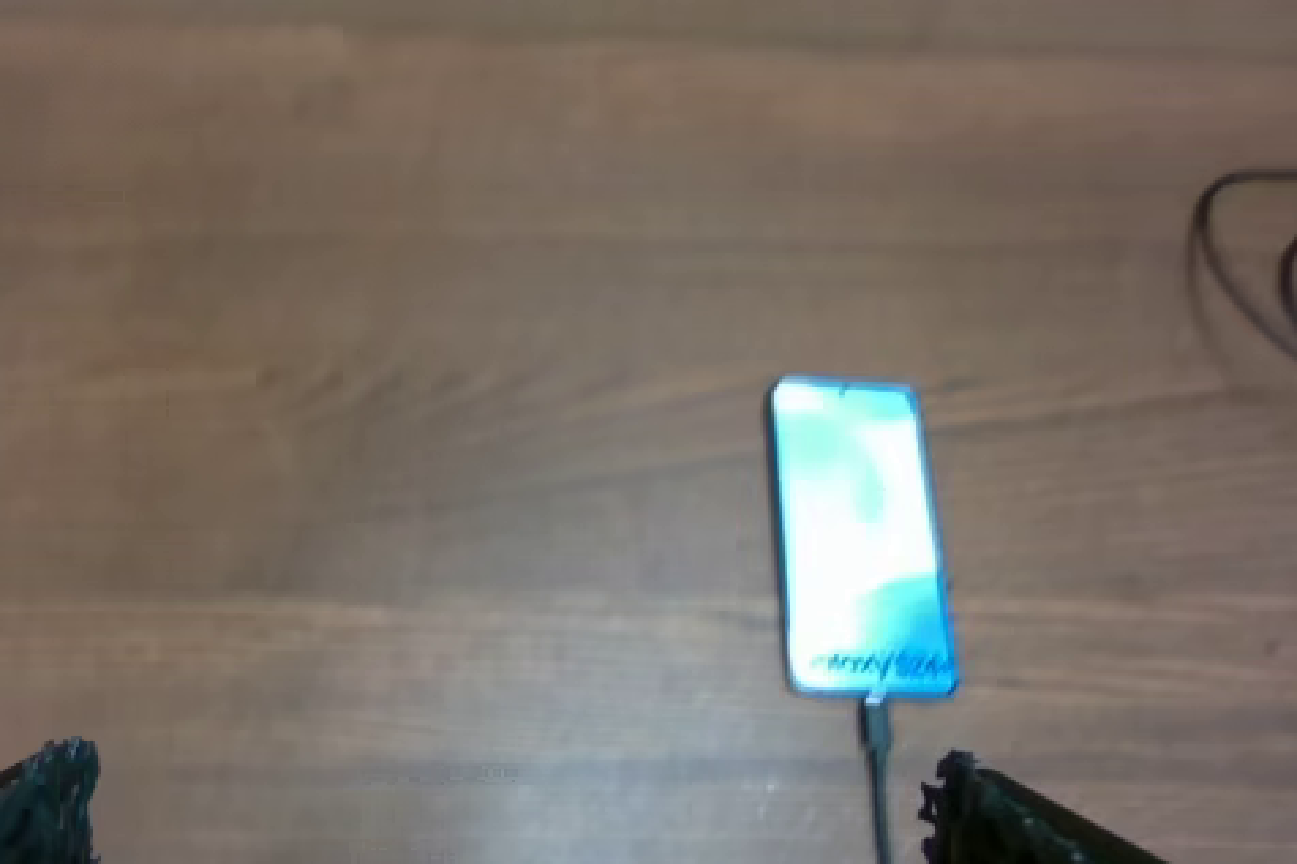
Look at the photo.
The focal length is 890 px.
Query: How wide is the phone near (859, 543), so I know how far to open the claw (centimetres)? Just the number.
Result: 7.6
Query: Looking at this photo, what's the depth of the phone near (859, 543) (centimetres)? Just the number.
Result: 41.6
